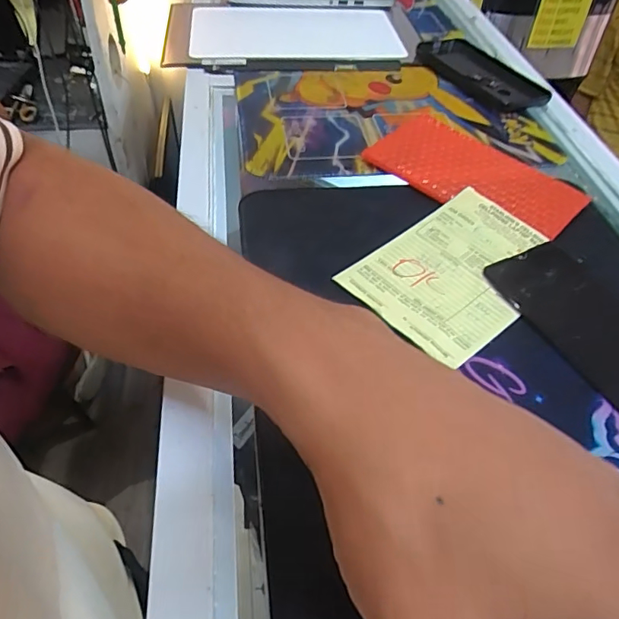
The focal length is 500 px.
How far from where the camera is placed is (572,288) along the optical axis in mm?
368

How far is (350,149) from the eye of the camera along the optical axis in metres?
0.463

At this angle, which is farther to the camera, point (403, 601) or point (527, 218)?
point (527, 218)

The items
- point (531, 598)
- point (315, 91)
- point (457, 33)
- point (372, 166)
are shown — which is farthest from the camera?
point (457, 33)

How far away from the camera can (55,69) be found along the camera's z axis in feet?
3.722

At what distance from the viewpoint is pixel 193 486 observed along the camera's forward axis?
0.830 ft

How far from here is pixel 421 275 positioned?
0.359 meters

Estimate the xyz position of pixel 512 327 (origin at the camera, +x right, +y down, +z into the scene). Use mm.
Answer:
(137, 12, 339)

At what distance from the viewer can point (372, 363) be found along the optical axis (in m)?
0.159

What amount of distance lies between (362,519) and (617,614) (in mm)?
60

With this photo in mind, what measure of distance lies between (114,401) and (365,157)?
1.171 m

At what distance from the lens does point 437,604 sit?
12.3 cm

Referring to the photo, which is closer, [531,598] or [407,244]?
[531,598]

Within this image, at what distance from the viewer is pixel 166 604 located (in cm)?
21.7

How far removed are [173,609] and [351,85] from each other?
0.513 metres

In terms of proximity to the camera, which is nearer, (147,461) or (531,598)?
(531,598)

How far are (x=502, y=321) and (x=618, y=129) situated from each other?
1422 millimetres

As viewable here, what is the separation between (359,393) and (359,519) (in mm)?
35

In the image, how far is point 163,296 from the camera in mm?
195

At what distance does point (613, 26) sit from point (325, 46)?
3.440ft

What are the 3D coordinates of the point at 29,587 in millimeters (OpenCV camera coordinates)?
(-117, 116, 210)

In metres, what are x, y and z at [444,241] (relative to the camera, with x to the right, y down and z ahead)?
(0.103, -0.052, 0.383)

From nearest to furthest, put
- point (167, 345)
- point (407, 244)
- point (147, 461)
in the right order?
point (167, 345)
point (407, 244)
point (147, 461)
